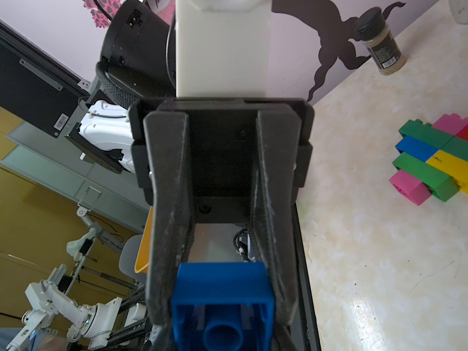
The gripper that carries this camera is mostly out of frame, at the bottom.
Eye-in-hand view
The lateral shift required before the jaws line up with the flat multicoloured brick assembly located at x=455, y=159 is 10.1 inches right.
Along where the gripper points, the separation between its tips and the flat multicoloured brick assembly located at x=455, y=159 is 7.6 inches.
